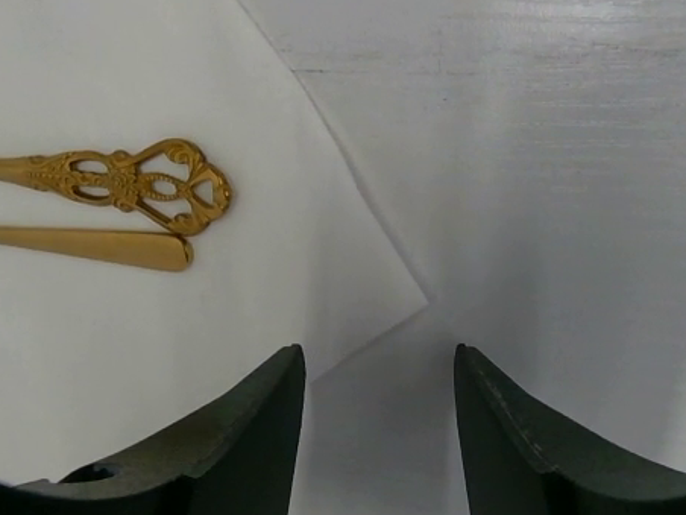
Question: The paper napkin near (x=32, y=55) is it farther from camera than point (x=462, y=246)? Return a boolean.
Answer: True

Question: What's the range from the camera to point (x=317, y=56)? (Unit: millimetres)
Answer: 134 millimetres.

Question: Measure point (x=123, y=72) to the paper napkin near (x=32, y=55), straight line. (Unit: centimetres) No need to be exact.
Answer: 3 centimetres.

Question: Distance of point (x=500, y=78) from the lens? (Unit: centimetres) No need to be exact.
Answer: 12 centimetres.

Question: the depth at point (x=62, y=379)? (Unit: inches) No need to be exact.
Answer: 8 inches.

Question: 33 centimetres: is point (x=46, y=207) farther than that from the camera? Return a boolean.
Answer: False

